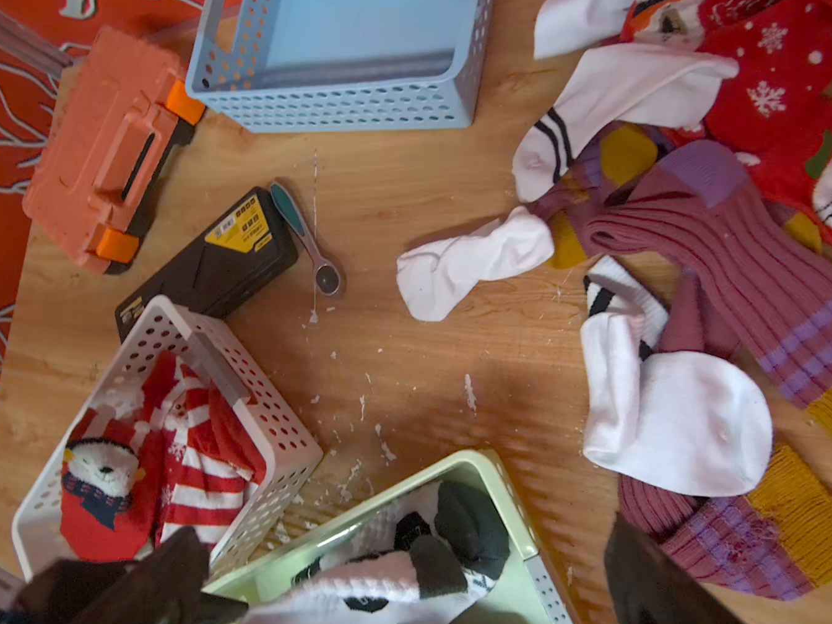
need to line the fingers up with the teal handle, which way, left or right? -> left
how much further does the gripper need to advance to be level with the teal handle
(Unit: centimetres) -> 38.8 cm
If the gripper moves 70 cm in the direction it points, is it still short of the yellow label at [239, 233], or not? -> no
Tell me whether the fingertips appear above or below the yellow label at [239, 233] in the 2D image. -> below
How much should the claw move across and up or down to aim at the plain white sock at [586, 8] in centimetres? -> 13.2 cm to the right, then 13.8 cm up
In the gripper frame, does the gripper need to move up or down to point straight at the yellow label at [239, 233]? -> down
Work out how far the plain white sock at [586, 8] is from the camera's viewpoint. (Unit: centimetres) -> 31.2 cm
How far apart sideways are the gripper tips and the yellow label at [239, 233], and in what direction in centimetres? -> 18.2 cm to the left
